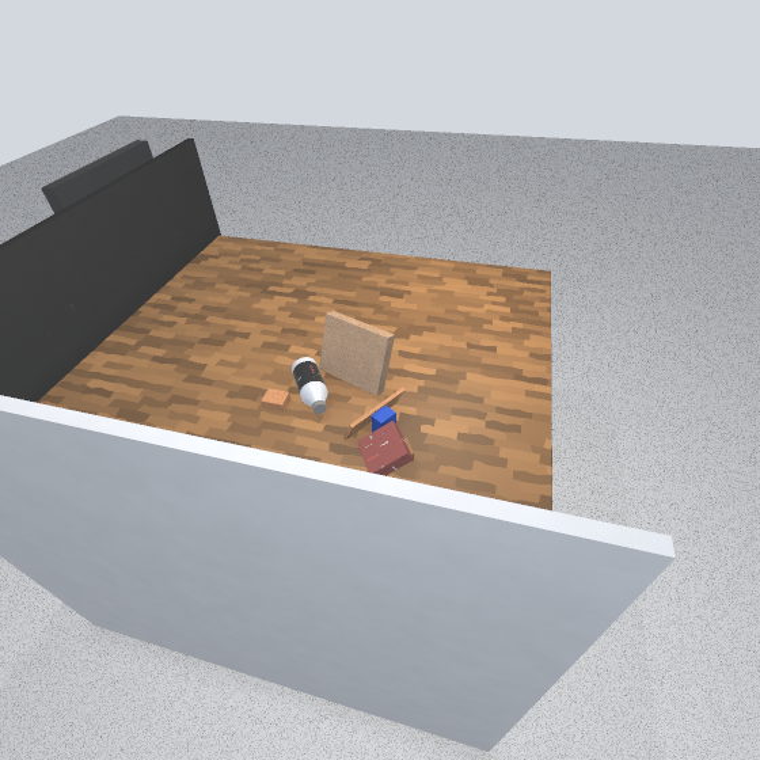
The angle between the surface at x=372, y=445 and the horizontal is 25°.
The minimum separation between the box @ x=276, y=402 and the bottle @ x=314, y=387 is 21 millimeters.
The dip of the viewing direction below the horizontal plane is 44°.
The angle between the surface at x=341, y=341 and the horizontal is 70°.
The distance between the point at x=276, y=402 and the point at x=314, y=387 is 95 millimeters.
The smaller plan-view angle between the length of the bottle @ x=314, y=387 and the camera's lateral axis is 70°.
